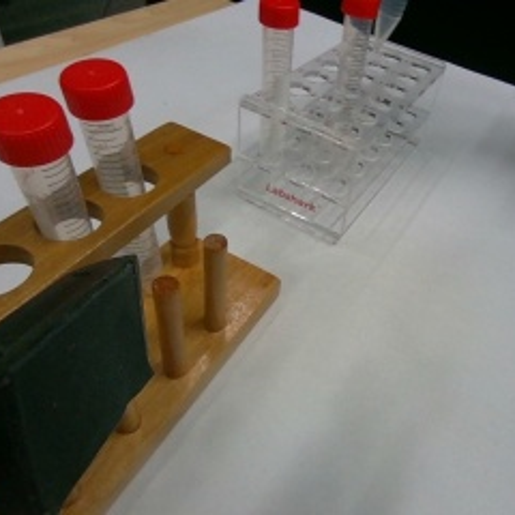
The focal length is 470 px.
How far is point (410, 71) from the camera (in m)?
0.34
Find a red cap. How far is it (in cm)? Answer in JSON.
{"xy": [22, 119], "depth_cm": 12.5}
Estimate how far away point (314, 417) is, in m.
0.22
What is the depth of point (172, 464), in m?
0.20
